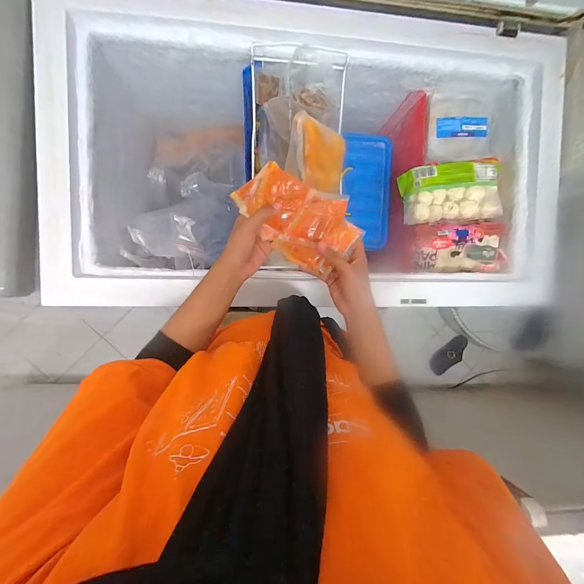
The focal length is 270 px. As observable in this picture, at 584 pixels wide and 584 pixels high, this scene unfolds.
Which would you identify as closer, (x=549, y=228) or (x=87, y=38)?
(x=87, y=38)

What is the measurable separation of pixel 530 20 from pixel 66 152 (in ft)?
3.15

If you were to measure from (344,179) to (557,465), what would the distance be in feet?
5.47

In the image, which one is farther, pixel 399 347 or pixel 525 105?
pixel 399 347

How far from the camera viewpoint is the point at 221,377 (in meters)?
0.27

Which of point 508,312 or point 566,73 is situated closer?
point 566,73

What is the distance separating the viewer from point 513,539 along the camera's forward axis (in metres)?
0.23

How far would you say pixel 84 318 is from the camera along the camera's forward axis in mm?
1251

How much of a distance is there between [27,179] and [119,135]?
23.6 centimetres

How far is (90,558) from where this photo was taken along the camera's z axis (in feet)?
0.45

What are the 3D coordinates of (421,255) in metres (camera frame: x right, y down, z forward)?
(0.322, -0.091, 0.664)

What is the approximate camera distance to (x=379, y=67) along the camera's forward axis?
0.61 meters

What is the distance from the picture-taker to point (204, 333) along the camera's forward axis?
14.62 inches

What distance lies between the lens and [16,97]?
49.0cm

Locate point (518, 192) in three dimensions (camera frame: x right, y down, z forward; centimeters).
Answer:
(53.6, -23.6, 63.3)

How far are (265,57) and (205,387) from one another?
675 mm

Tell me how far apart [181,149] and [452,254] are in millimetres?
794

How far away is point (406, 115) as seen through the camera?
737 millimetres

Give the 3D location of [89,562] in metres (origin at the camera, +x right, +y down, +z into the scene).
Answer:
(-0.102, 0.136, 0.135)

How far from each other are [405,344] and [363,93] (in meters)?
1.28

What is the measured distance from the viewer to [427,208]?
24.90 inches

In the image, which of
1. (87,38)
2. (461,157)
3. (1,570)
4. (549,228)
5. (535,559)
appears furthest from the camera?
(461,157)

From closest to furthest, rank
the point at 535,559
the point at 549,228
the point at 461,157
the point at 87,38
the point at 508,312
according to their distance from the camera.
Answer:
1. the point at 535,559
2. the point at 87,38
3. the point at 549,228
4. the point at 461,157
5. the point at 508,312
